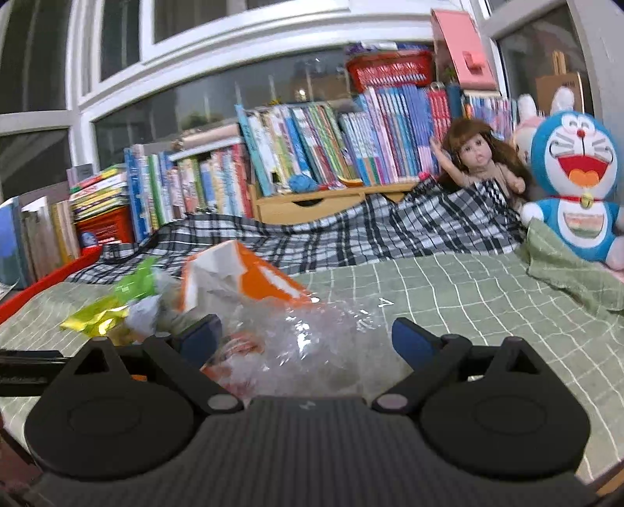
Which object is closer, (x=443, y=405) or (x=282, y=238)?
(x=443, y=405)

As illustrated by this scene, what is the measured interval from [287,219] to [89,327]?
47.6 centimetres

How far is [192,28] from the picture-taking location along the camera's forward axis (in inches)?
27.35

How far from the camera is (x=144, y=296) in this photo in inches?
8.45

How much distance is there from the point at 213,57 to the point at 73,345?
856 millimetres

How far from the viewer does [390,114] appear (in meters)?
0.604

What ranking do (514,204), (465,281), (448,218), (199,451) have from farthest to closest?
(448,218) → (514,204) → (465,281) → (199,451)

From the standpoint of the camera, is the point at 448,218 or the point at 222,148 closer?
the point at 448,218

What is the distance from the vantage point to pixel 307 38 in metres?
0.689

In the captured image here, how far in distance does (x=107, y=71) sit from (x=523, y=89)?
1464mm

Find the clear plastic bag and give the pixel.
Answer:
(312, 343)

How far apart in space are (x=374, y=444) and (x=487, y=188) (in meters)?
0.557

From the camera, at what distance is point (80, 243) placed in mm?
709

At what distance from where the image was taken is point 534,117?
42.5 cm

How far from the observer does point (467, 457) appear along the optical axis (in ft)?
0.117

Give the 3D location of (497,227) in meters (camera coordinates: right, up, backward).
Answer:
(0.338, 0.037, -0.442)

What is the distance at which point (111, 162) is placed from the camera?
0.965 m

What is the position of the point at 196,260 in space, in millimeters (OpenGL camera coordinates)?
(-111, -12, -274)
